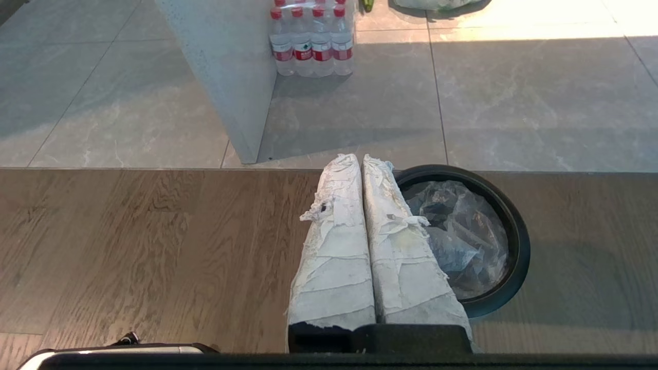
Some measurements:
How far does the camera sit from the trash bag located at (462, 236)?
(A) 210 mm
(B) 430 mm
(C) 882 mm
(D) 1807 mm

(B)

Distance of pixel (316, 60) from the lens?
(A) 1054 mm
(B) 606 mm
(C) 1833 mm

(A)

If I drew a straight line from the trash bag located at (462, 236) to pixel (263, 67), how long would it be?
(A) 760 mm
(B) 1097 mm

(A)

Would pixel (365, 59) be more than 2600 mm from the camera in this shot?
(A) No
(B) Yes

(A)

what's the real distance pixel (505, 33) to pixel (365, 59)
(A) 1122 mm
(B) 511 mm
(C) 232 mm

(B)

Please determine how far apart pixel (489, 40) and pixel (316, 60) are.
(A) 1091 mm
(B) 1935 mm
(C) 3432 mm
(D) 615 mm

(D)

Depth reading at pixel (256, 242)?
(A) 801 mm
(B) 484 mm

(A)

